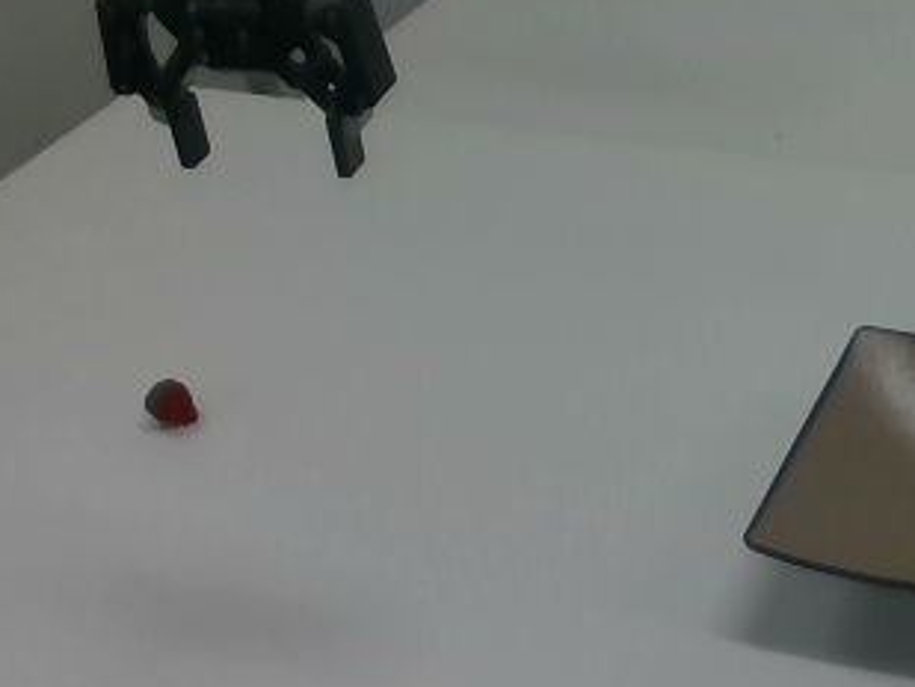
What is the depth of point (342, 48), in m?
0.91
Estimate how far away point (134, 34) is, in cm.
94.4
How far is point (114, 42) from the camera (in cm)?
94.2
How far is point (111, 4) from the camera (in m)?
0.93
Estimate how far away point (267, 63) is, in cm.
91.9
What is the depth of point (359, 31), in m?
0.92
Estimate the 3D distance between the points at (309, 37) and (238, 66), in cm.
3.9
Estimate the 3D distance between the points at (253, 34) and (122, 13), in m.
0.08
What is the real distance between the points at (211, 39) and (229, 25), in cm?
1.5
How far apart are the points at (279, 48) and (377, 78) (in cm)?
5.1
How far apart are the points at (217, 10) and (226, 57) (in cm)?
2.7
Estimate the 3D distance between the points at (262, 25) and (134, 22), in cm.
7.5
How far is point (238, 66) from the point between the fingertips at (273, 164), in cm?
6.6
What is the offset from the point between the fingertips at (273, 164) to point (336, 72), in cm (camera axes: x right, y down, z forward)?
4.1, -4.7, -3.4
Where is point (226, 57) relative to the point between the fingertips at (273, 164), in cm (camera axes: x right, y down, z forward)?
-1.3, -5.3, -4.5
